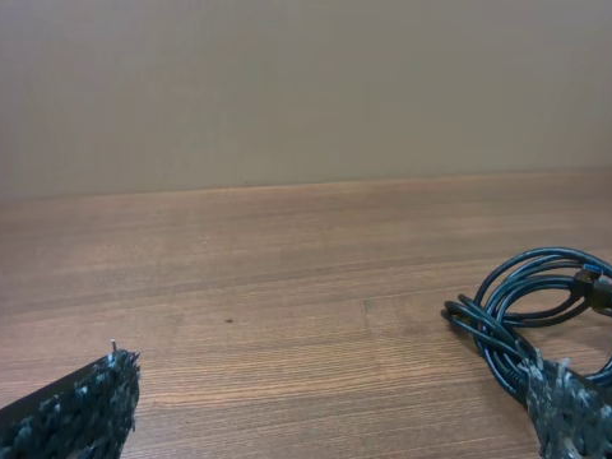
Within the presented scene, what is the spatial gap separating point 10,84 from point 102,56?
0.123 meters

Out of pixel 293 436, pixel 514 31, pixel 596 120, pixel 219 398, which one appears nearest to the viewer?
pixel 293 436

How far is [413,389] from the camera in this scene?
295 millimetres

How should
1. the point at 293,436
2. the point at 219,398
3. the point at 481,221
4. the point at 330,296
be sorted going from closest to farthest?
the point at 293,436 → the point at 219,398 → the point at 330,296 → the point at 481,221

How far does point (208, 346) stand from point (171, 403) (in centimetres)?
5.6

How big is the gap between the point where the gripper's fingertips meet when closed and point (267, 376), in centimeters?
23.5

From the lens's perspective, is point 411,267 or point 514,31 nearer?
point 411,267

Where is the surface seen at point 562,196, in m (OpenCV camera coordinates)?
(0.364, -0.046, 0.555)

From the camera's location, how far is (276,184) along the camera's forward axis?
633 mm

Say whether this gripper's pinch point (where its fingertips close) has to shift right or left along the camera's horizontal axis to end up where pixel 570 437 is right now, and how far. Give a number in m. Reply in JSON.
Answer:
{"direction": "right", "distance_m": 0.045}

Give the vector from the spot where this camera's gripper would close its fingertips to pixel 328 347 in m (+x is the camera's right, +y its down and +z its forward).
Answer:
(0.012, 0.062, 0.242)

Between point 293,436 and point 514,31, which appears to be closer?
point 293,436

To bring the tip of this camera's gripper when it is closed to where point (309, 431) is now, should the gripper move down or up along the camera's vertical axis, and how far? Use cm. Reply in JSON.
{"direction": "down", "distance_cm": 10.0}

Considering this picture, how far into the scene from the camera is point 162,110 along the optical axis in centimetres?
57.4

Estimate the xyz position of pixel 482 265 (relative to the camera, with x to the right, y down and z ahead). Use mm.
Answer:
(187, 38, 423)

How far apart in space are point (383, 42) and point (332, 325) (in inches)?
15.25

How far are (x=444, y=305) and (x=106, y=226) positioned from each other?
0.423m

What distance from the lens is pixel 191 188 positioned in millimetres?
632

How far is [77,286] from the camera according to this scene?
430mm

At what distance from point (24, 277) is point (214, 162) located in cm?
27.2

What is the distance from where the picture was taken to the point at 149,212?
567mm

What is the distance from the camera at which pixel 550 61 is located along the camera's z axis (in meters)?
0.561

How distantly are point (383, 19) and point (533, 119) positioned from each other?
0.277 metres

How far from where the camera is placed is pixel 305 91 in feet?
1.868

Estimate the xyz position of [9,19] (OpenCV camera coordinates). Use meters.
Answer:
(-0.348, -0.247, 0.514)

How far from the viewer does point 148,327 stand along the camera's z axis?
37.1 centimetres

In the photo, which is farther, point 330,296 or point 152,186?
point 152,186
